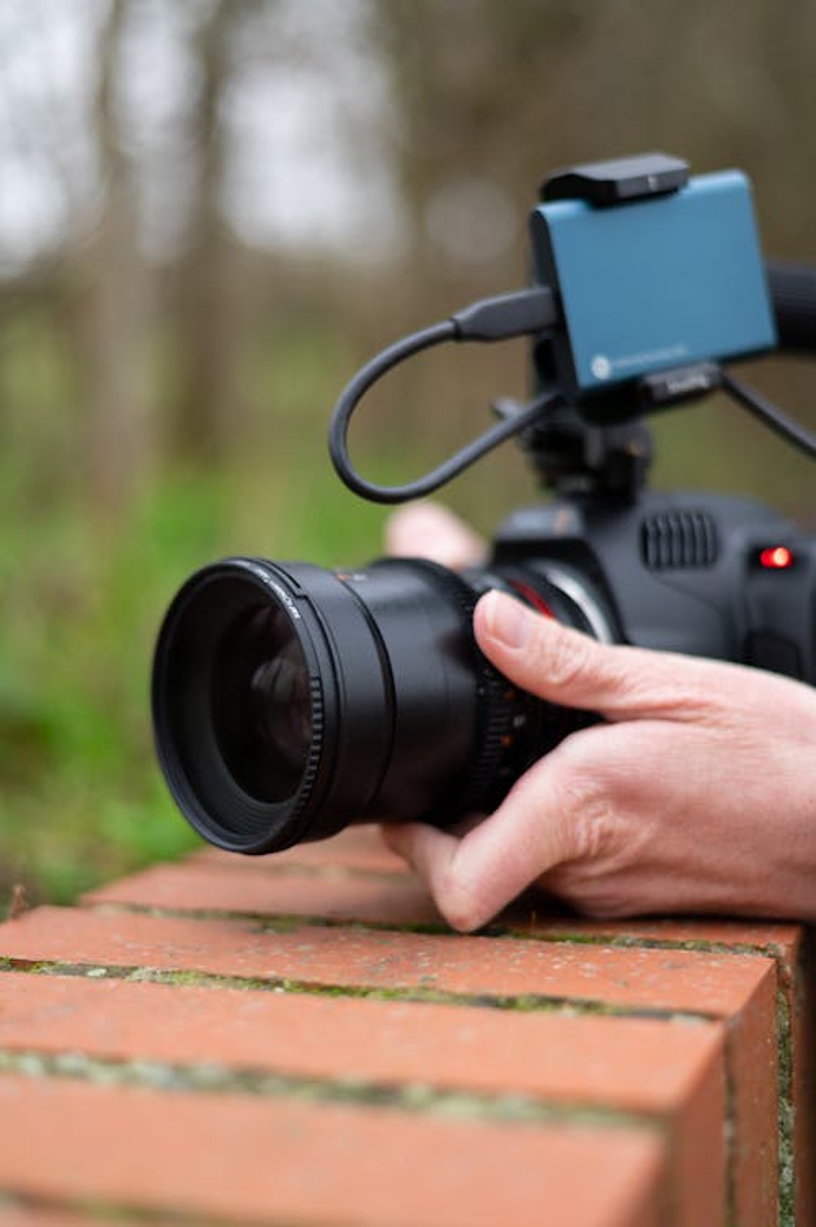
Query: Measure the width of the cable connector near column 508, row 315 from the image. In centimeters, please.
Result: About 1.2 cm
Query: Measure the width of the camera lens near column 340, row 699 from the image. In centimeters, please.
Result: About 7.1 cm
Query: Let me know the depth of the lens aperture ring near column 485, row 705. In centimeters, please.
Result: About 68.6 cm
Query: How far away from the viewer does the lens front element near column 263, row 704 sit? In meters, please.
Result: About 0.715 m
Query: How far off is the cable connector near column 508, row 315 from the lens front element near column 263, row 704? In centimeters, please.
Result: About 13.3 cm
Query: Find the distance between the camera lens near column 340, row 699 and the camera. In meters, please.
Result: About 0.651 m
